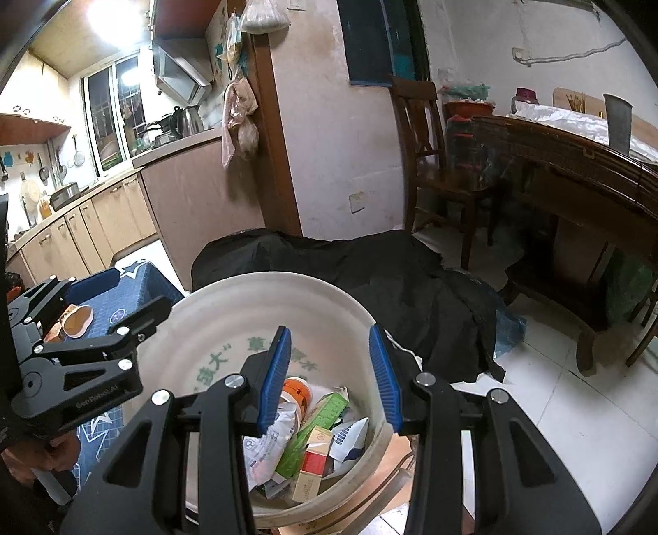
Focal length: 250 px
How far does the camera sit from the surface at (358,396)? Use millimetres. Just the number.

292

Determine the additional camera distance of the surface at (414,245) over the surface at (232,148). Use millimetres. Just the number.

238

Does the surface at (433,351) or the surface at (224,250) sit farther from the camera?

surface at (224,250)

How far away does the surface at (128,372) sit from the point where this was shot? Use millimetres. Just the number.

79

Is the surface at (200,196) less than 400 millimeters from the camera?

no

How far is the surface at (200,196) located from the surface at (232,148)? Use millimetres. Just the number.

296

